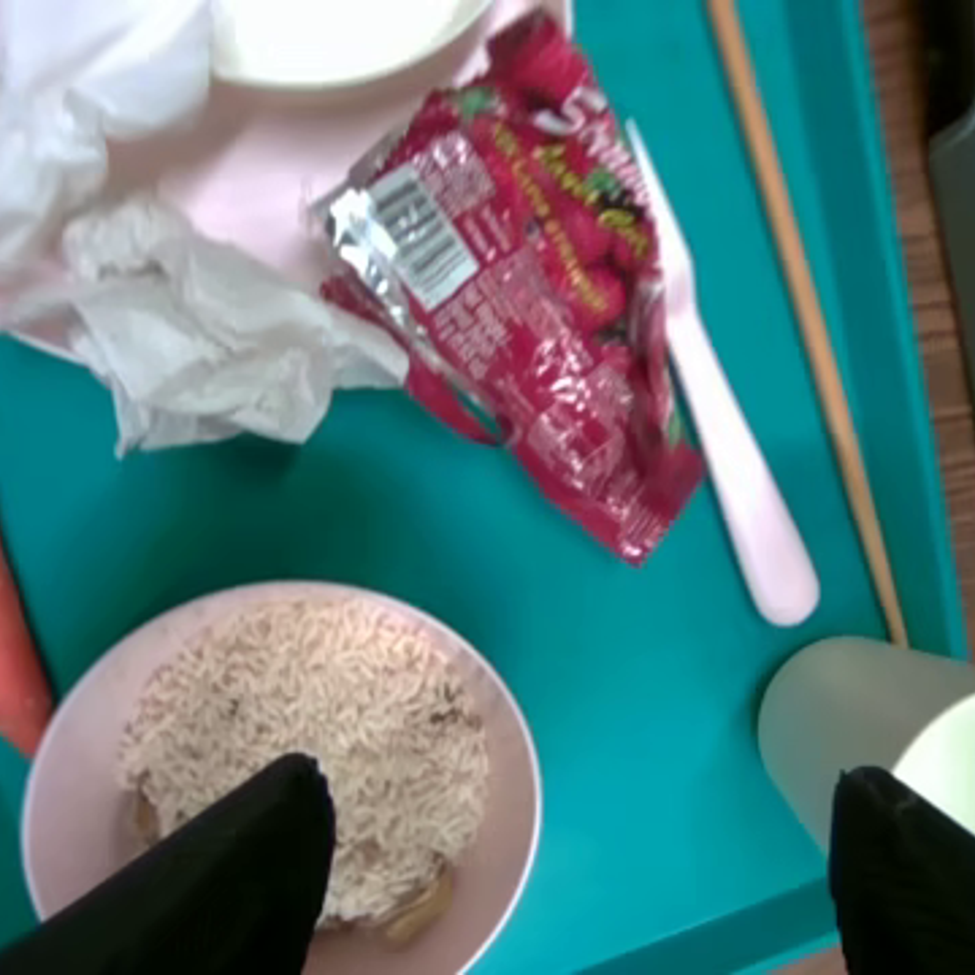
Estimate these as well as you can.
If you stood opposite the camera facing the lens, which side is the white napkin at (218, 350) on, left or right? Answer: right
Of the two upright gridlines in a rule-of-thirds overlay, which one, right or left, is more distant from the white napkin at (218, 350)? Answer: right
